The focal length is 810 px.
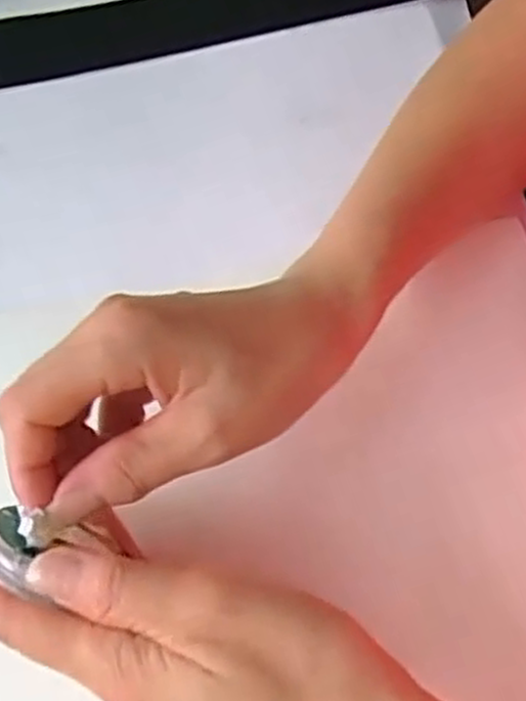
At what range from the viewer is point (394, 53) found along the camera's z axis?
47.2 cm

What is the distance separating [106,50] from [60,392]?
0.836ft

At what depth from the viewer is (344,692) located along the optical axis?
245 mm

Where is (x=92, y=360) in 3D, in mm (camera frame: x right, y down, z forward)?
(-54, 3, 257)

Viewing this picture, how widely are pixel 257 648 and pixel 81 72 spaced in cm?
32.5

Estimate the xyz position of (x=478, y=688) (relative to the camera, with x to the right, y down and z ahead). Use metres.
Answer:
(0.082, 0.129, 0.324)

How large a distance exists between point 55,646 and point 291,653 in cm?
7.6

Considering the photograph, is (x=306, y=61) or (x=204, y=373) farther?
(x=306, y=61)

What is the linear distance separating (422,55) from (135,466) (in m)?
0.328

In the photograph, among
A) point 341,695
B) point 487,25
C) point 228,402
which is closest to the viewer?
point 341,695

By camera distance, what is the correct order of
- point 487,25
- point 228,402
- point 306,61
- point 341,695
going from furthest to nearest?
point 306,61 > point 487,25 > point 228,402 > point 341,695

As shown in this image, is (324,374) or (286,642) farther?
(324,374)

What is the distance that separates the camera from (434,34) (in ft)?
1.538

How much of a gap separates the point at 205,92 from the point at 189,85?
10 mm

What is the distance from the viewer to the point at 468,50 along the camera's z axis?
38.0 centimetres

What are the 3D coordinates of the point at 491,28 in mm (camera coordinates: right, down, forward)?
(109, -153, 382)

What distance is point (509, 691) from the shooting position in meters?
0.323

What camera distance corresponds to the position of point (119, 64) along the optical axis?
44.2 cm

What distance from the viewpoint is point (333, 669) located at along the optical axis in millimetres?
247

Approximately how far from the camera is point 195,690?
0.805ft

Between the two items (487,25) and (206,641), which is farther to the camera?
(487,25)

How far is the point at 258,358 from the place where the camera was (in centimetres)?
27.4

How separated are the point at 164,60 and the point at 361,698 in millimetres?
340
